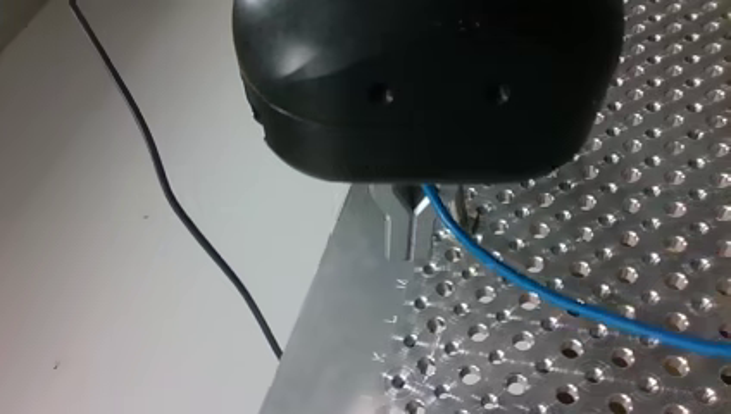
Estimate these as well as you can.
Measured from the camera, the point at (31, 352) is 45.7 inches away.
The nearer to the camera, of the point at (106, 135) and the point at (581, 301), is the point at (581, 301).
Measured point to point, the point at (31, 352) and the point at (581, 301) are 50.3 inches apart.
The distance separating the point at (190, 87) and the point at (106, 135) is roughly 11.4 inches.
